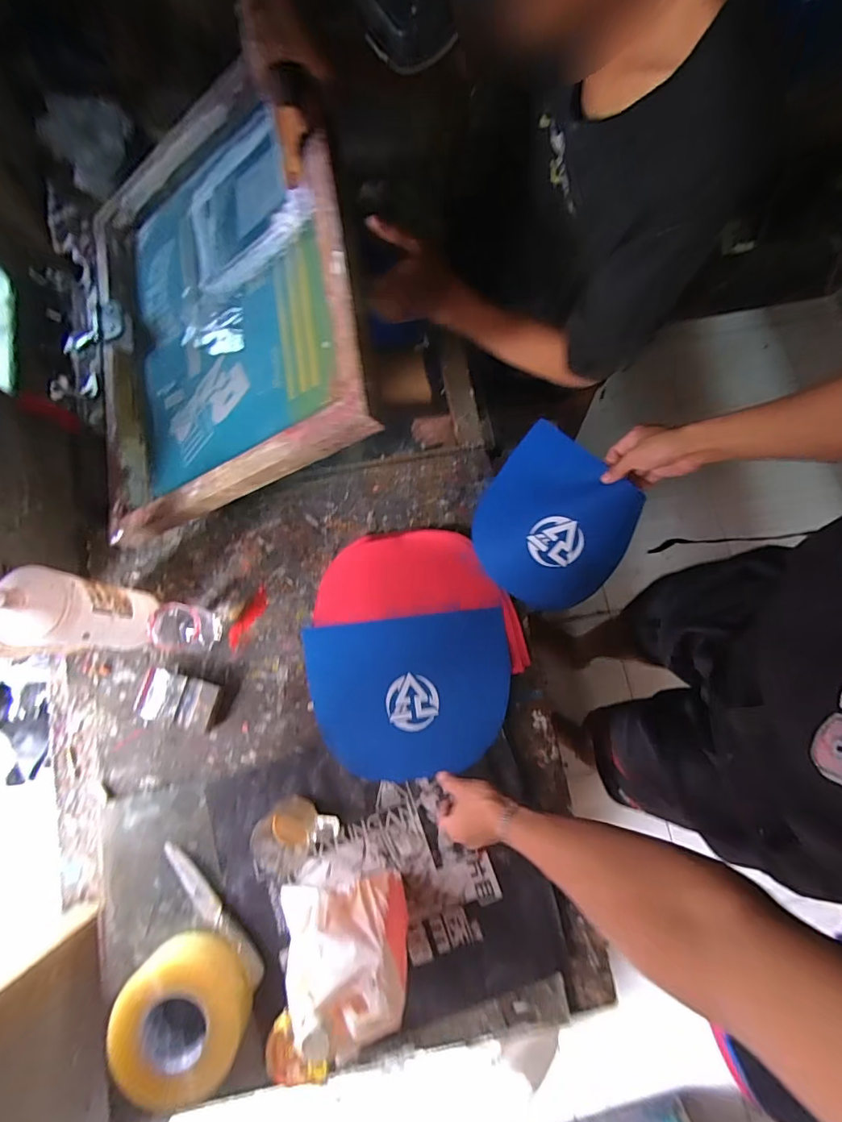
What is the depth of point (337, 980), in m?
0.491
